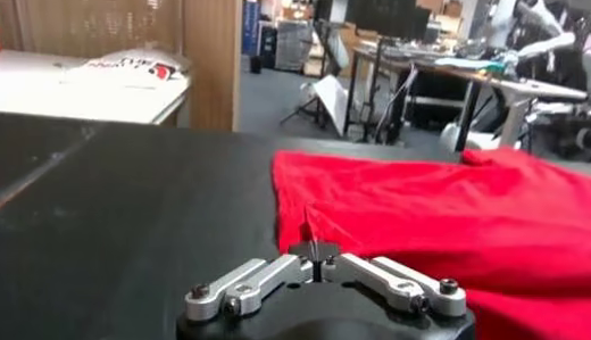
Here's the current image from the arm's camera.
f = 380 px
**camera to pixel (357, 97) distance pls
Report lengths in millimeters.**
About 3668 millimeters.

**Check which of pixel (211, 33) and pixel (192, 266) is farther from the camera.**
Pixel (211, 33).

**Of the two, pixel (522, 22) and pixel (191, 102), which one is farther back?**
Pixel (522, 22).

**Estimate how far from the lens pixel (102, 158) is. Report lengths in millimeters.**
About 453 millimeters.

